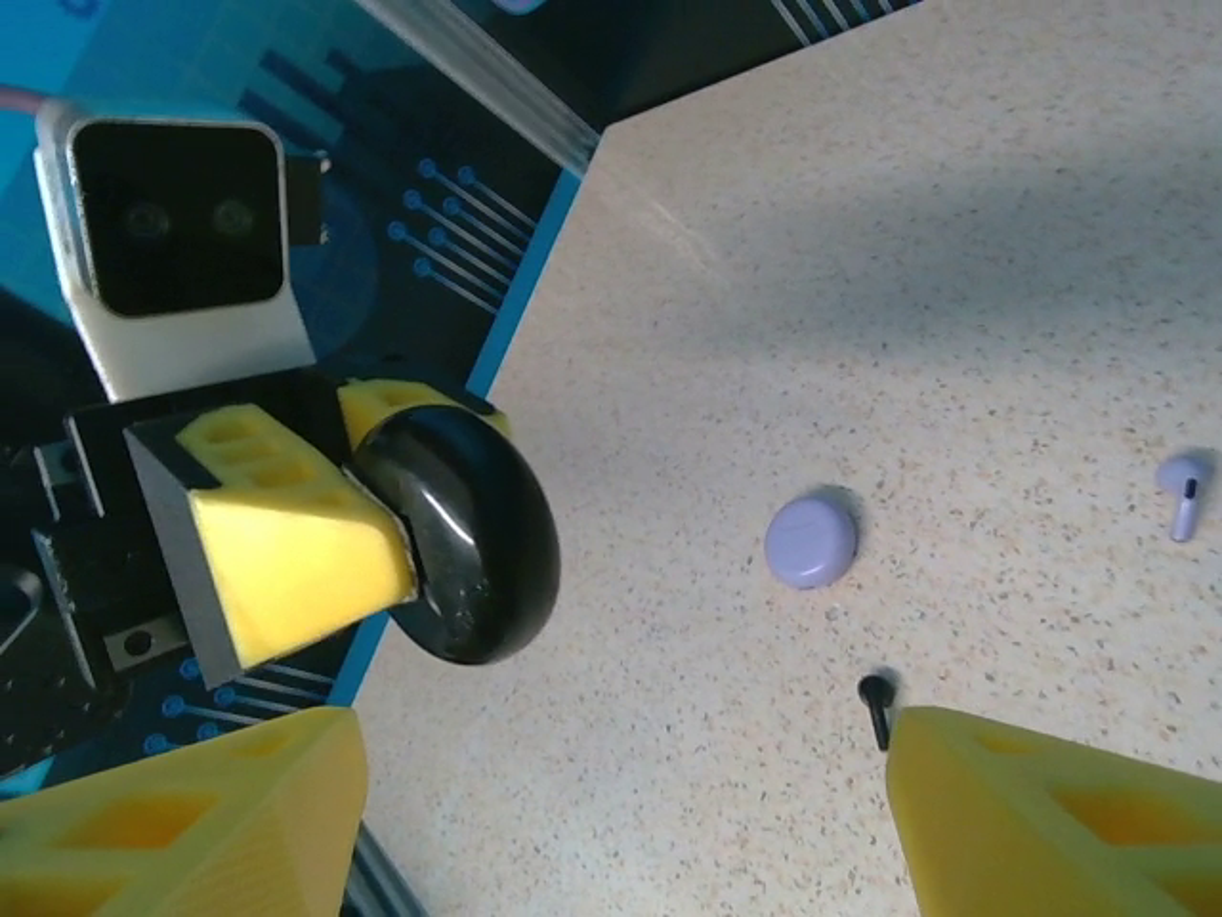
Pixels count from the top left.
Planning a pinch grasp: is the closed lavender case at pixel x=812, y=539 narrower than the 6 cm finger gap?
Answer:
yes
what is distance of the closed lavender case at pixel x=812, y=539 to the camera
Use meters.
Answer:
approx. 0.379 m
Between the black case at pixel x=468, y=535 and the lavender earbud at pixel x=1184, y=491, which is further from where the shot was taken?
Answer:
the lavender earbud
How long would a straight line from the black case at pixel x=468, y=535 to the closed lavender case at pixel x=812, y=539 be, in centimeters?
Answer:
approx. 28.6 cm
